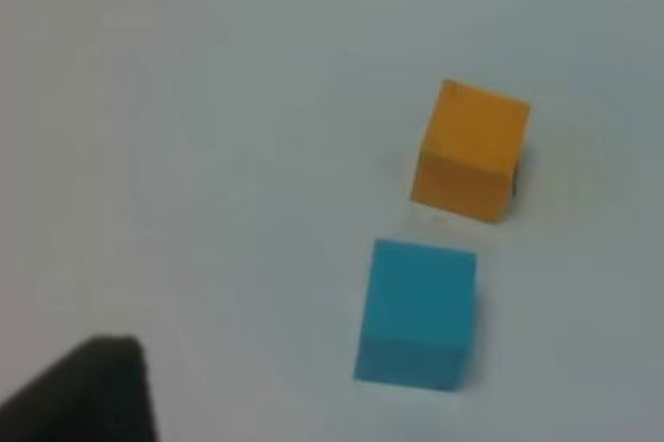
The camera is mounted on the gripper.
Operator: The blue cube seen at (x=420, y=311) doesn't move. Which direction in the frame, up or down, does the orange cube seen at (x=470, y=154) have to travel to reach it?
Robot: down
Operator: With the gripper camera fixed, should the orange cube seen at (x=470, y=154) be shifted right or left to centre it horizontally?
Robot: left
Operator: to line up with the blue cube seen at (x=420, y=311), should the gripper go left or right?
Robot: left
Operator: Does the gripper undershoot the orange cube seen at (x=470, y=154) with its fingertips when it advances 40 centimeters in its pointing direction?
Robot: No.
